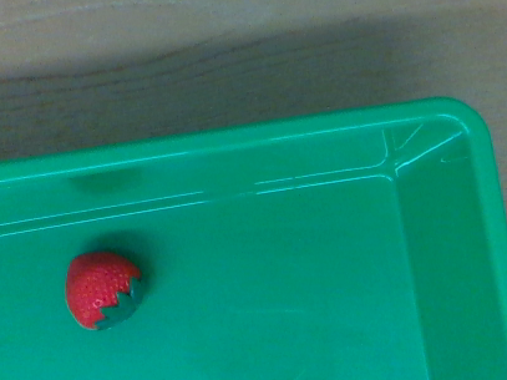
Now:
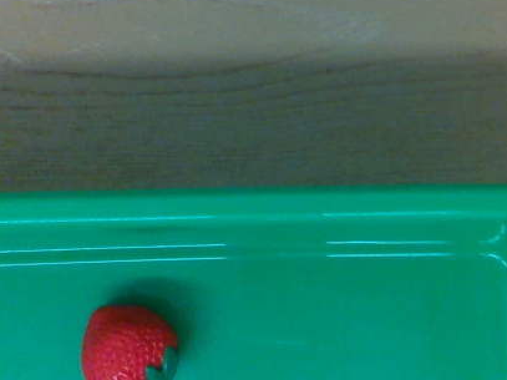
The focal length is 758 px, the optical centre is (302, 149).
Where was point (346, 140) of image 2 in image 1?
[256, 102]
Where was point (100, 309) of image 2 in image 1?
[76, 258]
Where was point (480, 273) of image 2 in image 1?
[374, 191]
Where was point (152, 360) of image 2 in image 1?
[121, 287]
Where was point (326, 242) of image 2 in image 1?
[250, 183]
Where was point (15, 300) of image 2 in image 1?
[8, 263]
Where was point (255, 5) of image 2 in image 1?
[169, 4]
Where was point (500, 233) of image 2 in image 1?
[384, 158]
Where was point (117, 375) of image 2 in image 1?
[95, 302]
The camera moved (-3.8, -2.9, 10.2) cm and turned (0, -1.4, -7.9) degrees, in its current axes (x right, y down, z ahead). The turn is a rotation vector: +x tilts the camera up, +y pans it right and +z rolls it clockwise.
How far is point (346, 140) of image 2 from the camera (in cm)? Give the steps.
In image 1: (256, 102)
Lens distortion: small
Corrected for the turn = (256, 102) rotated by (0, 1.4, 7.9) degrees = (281, 97)
Parallax in x = 281 - 346 = -65 px
Pixels from centre = 281 - 302 = -21 px
Depth = (focal length * move right - pixels from centre * move ahead) / parallax = (758 * (-3.8) - (-21) * 10.2) / (-65) = (-2880.4 - (-214.2)) / (-65) = -2666.2 / (-65) = 41.0 cm
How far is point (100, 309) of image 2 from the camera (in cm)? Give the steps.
In image 1: (76, 258)
Lens distortion: small
Corrected for the turn = (76, 258) rotated by (0, 1.4, 7.9) degrees = (83, 227)
Parallax in y = 227 - 309 = -82 px
Pixels from centre = 227 - 149 = 78 px
Depth = (focal length * move down - pixels from centre * move ahead) / parallax = (758 * (-2.9) - 78 * 10.2) / (-82) = (-2198.2 - 795.6) / (-82) = -2993.8 / (-82) = 36.5 cm
